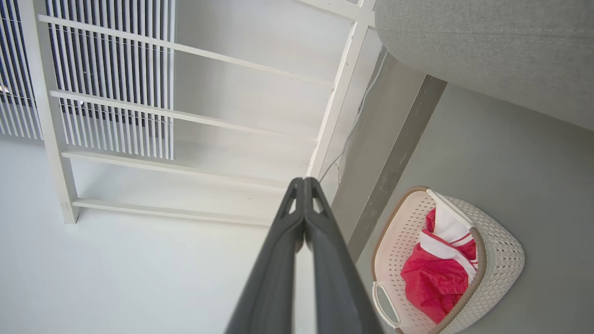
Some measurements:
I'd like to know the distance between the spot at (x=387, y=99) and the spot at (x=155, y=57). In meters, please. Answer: It's about 0.737 meters.
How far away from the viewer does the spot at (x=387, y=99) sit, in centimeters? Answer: I'd estimate 76.9 centimeters.
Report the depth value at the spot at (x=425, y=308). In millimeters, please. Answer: Maybe 469 millimeters.
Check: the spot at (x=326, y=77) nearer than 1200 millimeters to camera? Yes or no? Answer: yes
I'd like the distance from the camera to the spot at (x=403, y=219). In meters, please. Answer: That's 0.546 meters.
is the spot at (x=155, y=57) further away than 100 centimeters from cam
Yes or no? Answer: no
